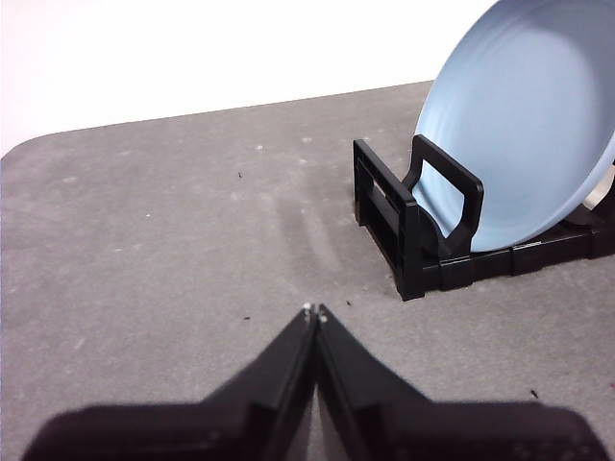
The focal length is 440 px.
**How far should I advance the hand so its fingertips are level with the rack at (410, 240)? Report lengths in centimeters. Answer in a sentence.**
Measured along the approach axis, the fingertips are short of the rack at (410, 240) by 14.9 cm.

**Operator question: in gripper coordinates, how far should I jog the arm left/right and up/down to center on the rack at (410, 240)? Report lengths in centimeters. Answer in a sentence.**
The in-plane displacement from the gripper axis to the rack at (410, 240) amounts to 6.3 cm to the right and 3.4 cm down.

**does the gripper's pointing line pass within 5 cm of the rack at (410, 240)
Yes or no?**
No

